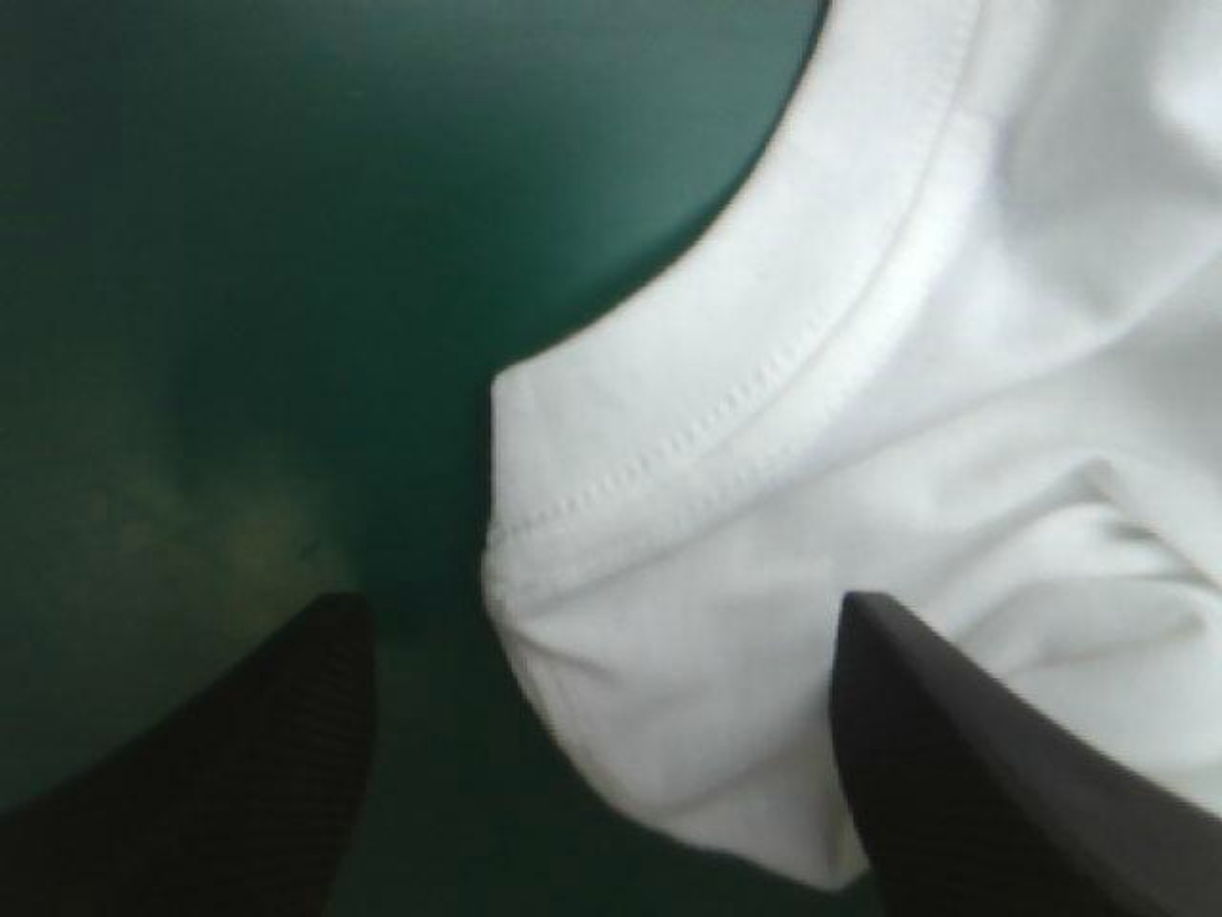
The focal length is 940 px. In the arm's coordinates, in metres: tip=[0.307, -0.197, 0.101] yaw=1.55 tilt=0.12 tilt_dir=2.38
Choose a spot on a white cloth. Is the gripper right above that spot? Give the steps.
White cloth: pixel (923, 377)
Where the gripper would land: (607, 618)
Offset right in the image: about 0.042 m
Offset up in the image: about 0.032 m
Image right, in the arm's axes = (cos(yaw), sin(yaw)) = (cos(1.55), sin(1.55)) = (0.021, 1.000)
Image up, in the arm's axes = (-sin(yaw), cos(yaw)) = (-1.000, 0.021)
Move = offset right * image right + offset up * image up = 0.042 * (0.021, 1.000) + 0.032 * (-1.000, 0.021) = (-0.031, 0.043) m
Target = tip + move = (0.307, -0.197) + (-0.031, 0.043) = (0.276, -0.154) m
Length of the move = sqrt((-0.031)^2 + 0.043^2) = 0.053 m
Lined up (within 0.02 m)? 0.053 >= 0.02, so no
